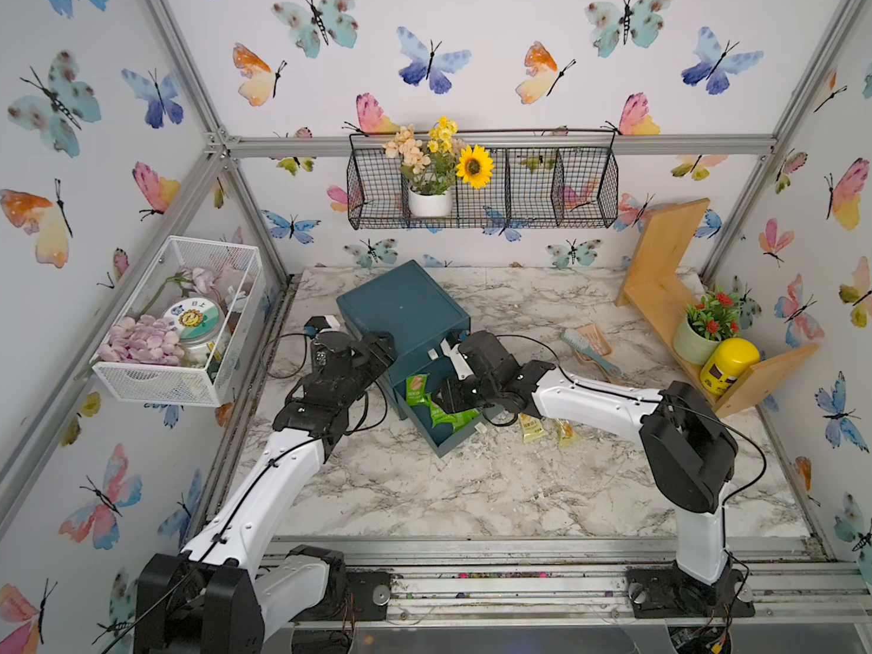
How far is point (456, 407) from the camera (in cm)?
78.6
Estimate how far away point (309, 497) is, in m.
0.862
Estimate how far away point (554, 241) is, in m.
1.199
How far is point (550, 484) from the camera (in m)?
0.878
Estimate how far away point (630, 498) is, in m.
0.863
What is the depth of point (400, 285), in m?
0.905
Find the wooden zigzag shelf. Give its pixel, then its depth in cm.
(651, 285), 110.2 cm
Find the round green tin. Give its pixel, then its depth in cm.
(193, 318), 66.7 cm
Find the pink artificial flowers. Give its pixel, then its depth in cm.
(149, 340), 60.6 cm
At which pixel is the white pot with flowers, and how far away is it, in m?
(438, 203), 0.942 m
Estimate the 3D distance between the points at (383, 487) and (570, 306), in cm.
63.3
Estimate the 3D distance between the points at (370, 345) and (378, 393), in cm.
29.7
